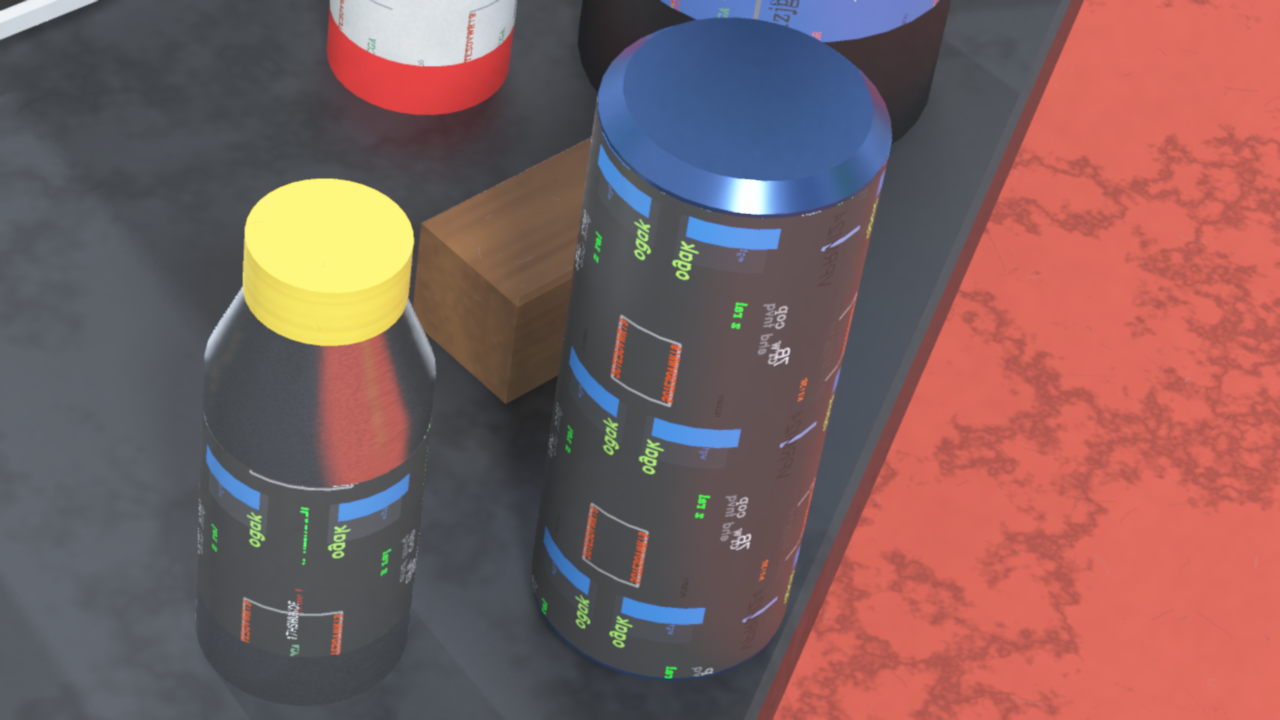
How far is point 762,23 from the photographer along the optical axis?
0.596 m

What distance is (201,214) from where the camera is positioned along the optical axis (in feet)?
2.426

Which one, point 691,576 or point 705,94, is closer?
point 705,94

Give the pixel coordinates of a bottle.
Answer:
(314,450)

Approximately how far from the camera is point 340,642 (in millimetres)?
631

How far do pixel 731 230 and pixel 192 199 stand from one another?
21.1 cm

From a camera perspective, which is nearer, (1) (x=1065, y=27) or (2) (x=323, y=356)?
(2) (x=323, y=356)

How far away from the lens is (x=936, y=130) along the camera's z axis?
0.791 m

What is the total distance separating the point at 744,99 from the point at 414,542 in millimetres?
114

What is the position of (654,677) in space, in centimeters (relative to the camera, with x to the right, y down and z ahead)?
(0.3, 6.3, 65.2)

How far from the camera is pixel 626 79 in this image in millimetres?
580

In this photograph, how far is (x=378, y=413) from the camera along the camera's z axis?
0.593m

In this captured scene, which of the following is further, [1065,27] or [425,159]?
[1065,27]

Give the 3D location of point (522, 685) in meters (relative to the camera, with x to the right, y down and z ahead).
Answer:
(-0.023, 0.065, 0.653)

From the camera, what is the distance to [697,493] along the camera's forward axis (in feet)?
2.015

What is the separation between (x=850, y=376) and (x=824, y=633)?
3.234 ft

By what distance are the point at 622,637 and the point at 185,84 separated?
20.2 cm

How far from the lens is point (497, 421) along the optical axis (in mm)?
704
